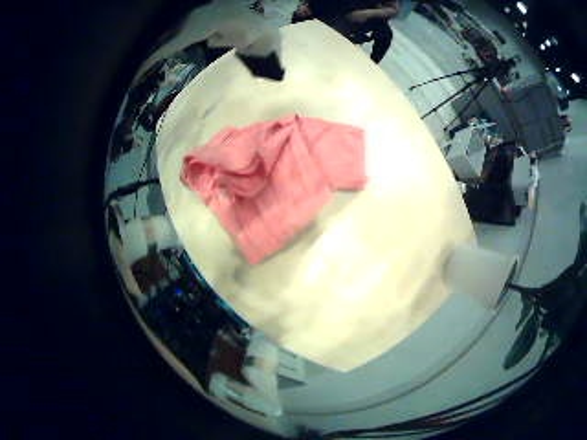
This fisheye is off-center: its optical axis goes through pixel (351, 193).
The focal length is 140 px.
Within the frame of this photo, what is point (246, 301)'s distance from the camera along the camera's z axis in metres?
0.230

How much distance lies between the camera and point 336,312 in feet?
0.934

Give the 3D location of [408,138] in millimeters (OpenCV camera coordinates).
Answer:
(153, -151, 343)

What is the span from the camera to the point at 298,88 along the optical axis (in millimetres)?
275

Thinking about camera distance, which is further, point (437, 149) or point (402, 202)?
point (437, 149)

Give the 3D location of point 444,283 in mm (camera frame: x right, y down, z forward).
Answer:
(318, 307, 359)

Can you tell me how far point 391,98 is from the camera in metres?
0.336

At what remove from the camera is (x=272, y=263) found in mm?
256

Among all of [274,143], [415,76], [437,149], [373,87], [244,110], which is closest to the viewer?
[274,143]

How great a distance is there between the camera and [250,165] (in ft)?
0.652

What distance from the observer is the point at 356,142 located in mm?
299

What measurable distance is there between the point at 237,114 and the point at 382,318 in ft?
2.214

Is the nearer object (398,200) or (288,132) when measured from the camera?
(288,132)

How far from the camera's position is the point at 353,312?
0.967ft

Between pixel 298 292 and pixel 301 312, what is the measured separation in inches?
2.66

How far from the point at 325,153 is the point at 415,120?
28.5cm

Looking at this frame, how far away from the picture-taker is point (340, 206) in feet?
0.969

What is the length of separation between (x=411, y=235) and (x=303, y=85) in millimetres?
481

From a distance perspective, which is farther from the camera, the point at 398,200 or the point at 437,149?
the point at 437,149

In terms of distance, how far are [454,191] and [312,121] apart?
17.97 inches

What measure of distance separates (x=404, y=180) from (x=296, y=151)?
0.260 m

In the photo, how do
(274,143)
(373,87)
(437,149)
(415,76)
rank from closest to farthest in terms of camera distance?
1. (274,143)
2. (373,87)
3. (437,149)
4. (415,76)

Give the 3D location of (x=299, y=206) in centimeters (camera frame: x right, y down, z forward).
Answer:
(-8.4, 2.0, 21.4)
